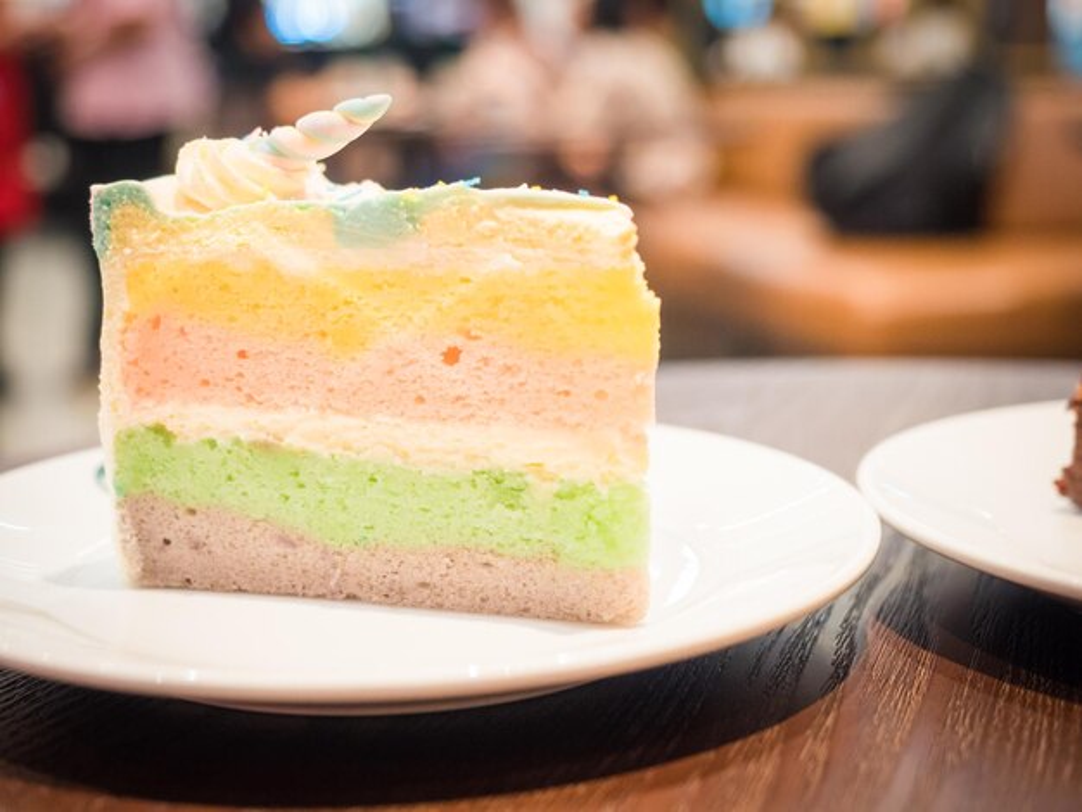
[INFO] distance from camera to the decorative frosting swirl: 37.9 centimeters
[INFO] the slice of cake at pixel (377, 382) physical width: 10.3 centimeters
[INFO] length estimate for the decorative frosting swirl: 4.3 centimeters
